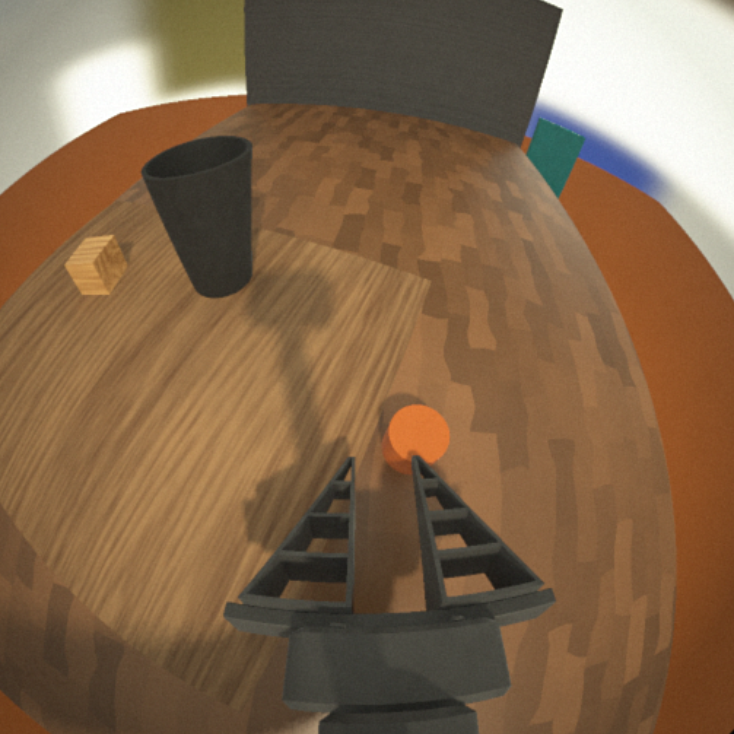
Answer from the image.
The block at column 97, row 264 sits 18 centimeters from the camera.
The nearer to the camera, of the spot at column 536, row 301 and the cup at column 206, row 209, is the cup at column 206, row 209.
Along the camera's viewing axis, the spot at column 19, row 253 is 121 centimeters out.
